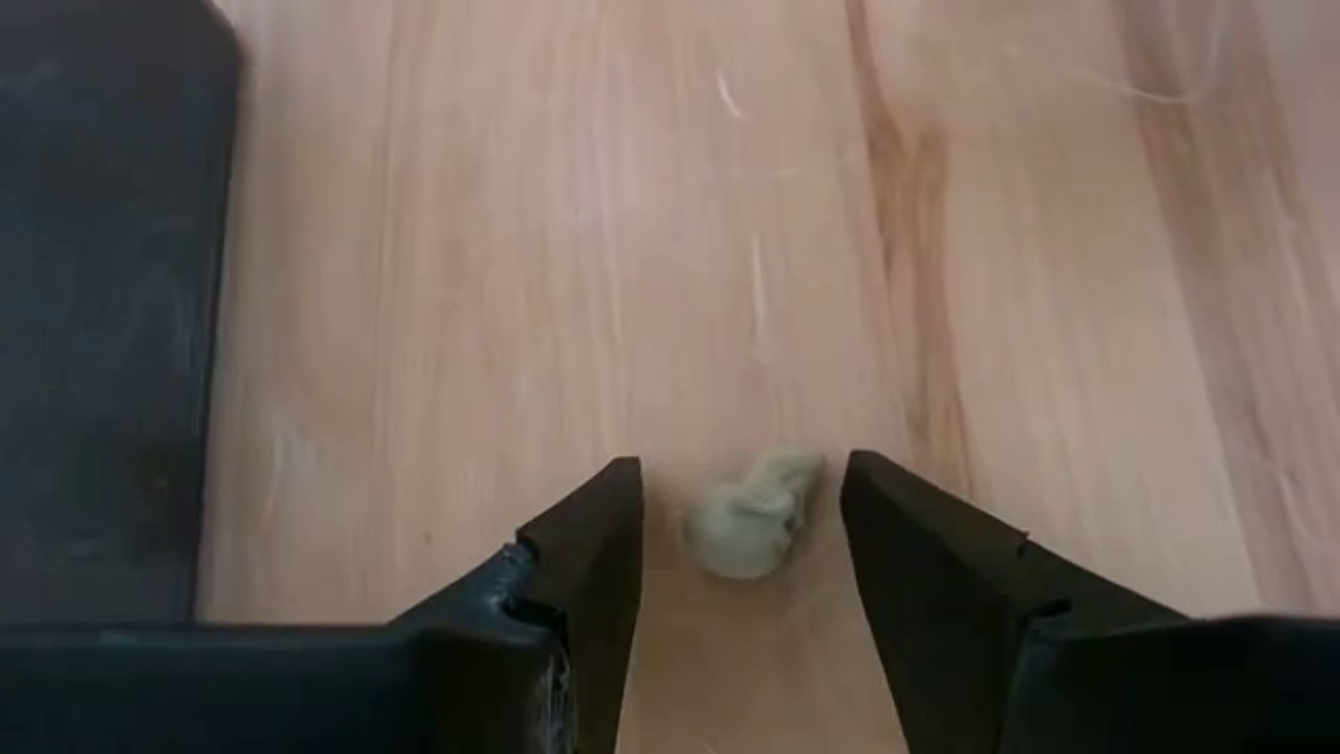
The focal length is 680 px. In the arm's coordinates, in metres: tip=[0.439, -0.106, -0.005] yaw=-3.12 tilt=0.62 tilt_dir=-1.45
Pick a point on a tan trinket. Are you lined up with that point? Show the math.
Tan trinket: at (748, 522)
Going straight down, the gripper lands at: (738, 503)
Gap right in the picture ≈ 0.001 m
Gap up in the picture ≈ -0.003 m
Picture right, in the arm's axes = (cos(yaw), sin(yaw)) = (cos(-3.12), sin(-3.12)) = (-1.000, -0.022)
Picture up, in the arm's axes = (-sin(yaw), cos(yaw)) = (0.022, -1.000)
Move = gap right × picture right + gap up × picture up = 0.001 × (-1.000, -0.022) + (-0.003) × (0.022, -1.000) = (-0.001, 0.003) m
New position = tip + move = (0.439, -0.106) + (-0.001, 0.003) = (0.438, -0.103) m
Distance to move = √((-0.001)² + 0.003²) = 0.003 m
Lined up (within 0.02 m)? 0.003 < 0.02, so yes
